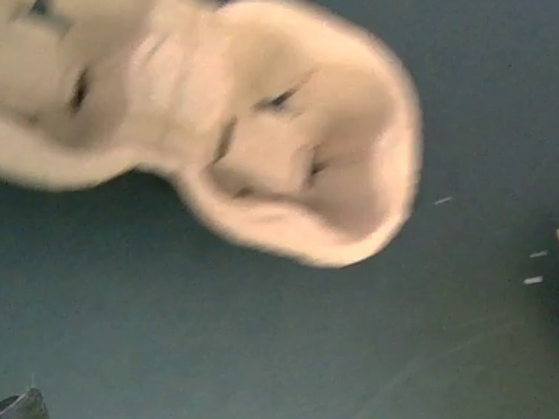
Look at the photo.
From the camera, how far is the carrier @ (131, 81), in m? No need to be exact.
It's 0.21m away.

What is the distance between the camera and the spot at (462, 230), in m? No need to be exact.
The spot at (462, 230) sits about 0.32m away.

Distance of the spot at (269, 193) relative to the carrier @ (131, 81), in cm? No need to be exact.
approx 9cm

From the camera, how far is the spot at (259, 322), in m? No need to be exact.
Close to 0.26m.

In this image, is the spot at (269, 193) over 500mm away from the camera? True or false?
false

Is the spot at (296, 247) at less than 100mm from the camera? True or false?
false

